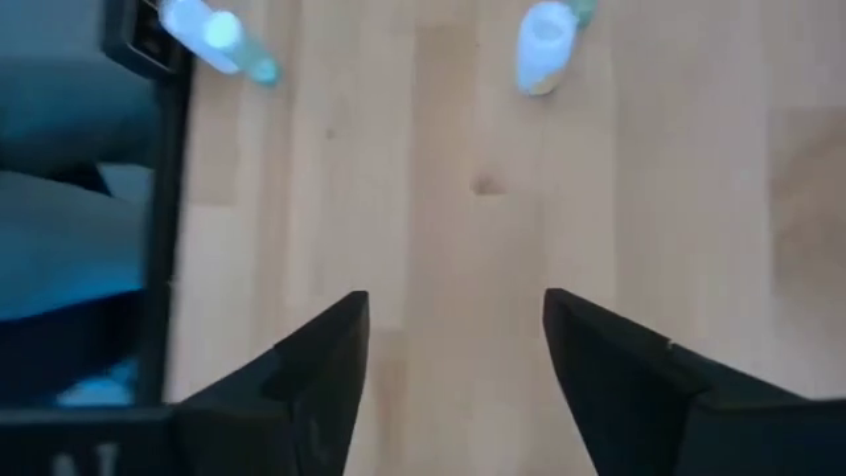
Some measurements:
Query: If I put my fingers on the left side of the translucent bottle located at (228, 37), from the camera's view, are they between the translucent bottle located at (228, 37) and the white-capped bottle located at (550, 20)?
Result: no
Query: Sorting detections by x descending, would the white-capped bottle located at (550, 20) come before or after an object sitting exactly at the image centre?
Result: before
